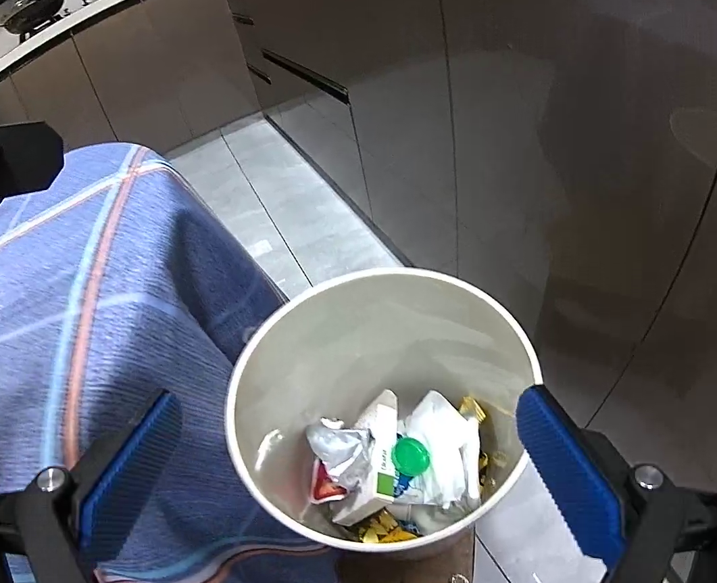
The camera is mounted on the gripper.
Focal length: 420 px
Question: Locate a blue plaid tablecloth and estimate the distance from the camera (metres). Not visible? Then just say "missing".
Answer: [13, 330], 0.196 m

Question: Depth of the tiled floor at [283, 201] from the viewer in metres? Not visible? Then just say "missing".
Answer: 1.253 m

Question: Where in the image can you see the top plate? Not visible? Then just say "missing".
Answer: missing

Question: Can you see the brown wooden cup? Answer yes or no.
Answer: no

